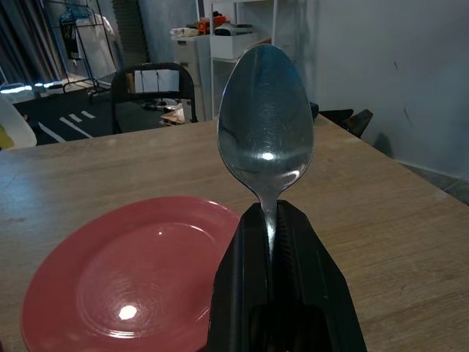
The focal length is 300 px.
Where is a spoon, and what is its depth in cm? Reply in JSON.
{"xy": [264, 128], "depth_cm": 12.2}
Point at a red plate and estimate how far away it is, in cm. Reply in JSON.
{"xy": [132, 283], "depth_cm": 27.8}
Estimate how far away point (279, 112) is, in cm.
12.4
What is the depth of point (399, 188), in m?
0.400
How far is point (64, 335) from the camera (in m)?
0.230
